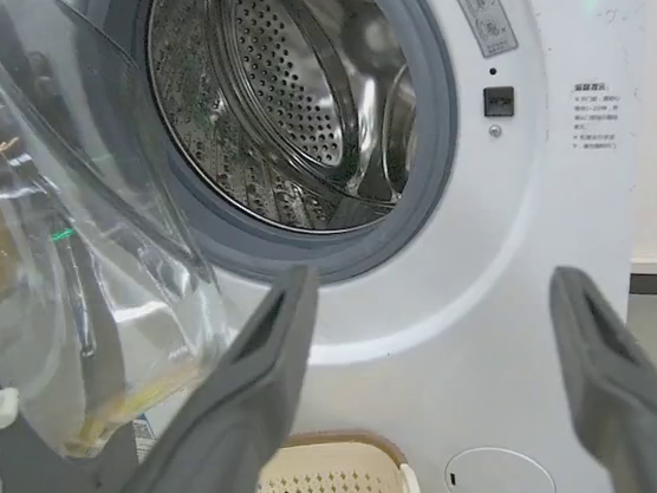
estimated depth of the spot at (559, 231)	43.3 centimeters
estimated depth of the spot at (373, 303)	55.8 centimeters
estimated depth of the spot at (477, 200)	46.9 centimeters
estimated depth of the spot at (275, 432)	9.1 centimeters
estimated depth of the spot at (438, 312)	53.0 centimeters
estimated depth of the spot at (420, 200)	48.7 centimeters
